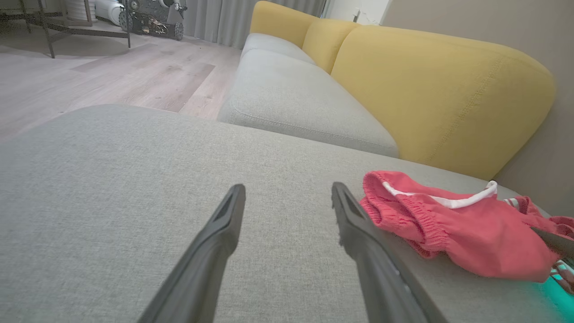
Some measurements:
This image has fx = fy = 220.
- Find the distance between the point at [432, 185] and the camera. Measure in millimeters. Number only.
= 400
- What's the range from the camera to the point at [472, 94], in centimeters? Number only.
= 55
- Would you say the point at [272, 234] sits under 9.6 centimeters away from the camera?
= no
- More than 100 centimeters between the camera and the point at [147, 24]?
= yes
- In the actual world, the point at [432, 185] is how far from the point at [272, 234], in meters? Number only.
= 0.34
